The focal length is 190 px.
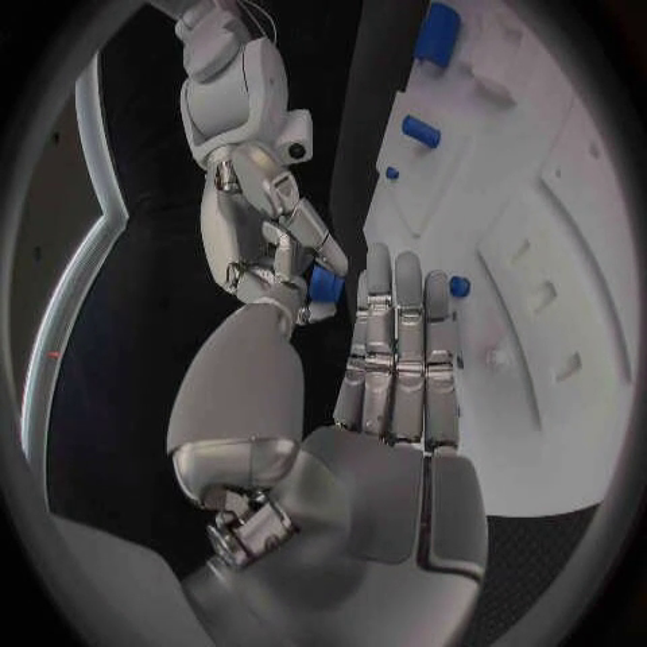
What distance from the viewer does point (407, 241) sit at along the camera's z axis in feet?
0.716

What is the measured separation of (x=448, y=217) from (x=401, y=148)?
0.107 m

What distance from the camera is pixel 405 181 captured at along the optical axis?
0.188 m

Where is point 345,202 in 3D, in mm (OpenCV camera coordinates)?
(58, -296, 516)

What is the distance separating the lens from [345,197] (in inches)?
20.19

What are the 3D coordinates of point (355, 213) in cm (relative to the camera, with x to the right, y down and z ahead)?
(7.3, -22.9, 44.3)

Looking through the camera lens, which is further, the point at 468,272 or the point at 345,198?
the point at 345,198

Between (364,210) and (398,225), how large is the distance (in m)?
0.166

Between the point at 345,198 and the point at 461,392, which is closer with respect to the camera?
the point at 461,392

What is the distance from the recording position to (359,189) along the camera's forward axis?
1.290 ft

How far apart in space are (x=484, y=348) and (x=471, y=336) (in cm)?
1.6

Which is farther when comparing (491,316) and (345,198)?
(345,198)

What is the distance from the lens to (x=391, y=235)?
25.8 centimetres

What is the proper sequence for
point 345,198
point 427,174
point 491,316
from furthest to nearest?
point 345,198, point 427,174, point 491,316

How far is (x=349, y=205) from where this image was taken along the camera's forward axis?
0.482 m

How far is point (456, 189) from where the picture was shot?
12.7 cm

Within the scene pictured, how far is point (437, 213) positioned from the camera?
157 mm

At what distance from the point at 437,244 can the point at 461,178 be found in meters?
0.060

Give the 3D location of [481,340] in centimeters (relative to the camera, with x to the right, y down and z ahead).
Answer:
(12.5, 1.1, 11.6)

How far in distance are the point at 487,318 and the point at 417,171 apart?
0.475 ft

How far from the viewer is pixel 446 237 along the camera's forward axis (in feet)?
0.490

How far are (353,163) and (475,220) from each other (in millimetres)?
405

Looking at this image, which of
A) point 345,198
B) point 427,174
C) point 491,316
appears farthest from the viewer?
point 345,198
